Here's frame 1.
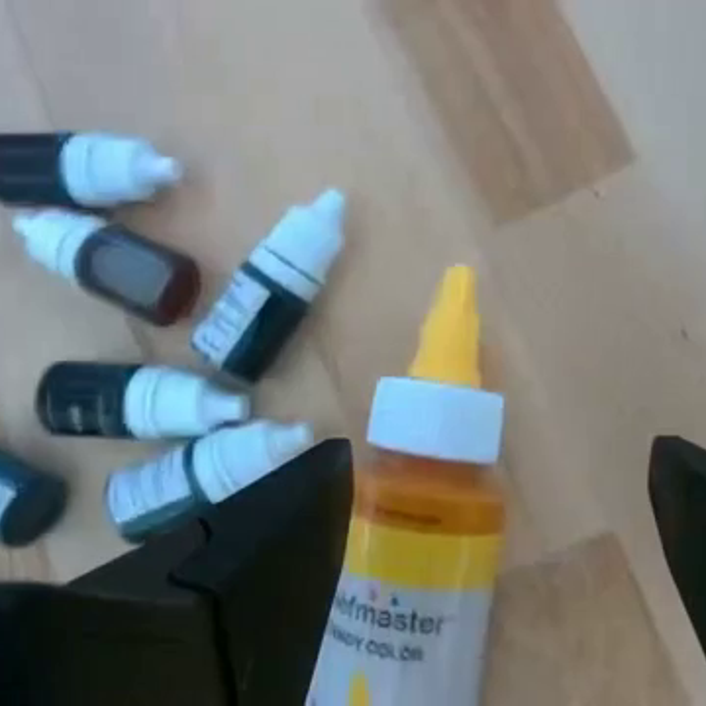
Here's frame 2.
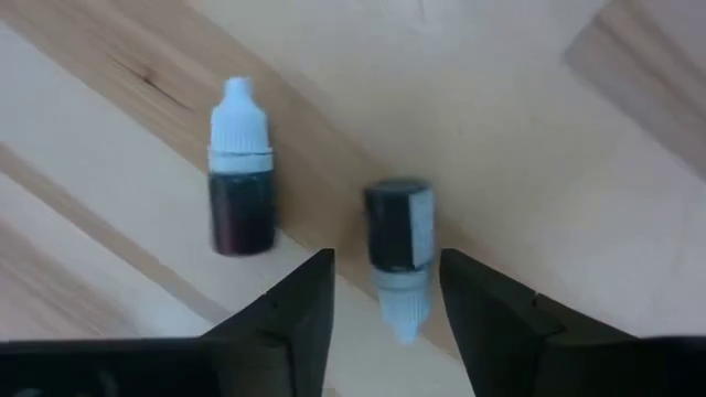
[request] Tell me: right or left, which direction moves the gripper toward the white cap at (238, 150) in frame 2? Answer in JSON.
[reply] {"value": "left"}
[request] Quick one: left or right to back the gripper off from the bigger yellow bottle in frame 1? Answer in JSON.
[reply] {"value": "right"}
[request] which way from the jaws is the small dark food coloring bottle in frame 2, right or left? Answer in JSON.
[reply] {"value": "left"}
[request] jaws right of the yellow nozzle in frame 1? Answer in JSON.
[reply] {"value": true}
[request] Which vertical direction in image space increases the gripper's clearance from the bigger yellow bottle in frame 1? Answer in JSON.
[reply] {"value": "up"}
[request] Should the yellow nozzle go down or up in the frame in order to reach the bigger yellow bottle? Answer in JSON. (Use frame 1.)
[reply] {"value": "down"}
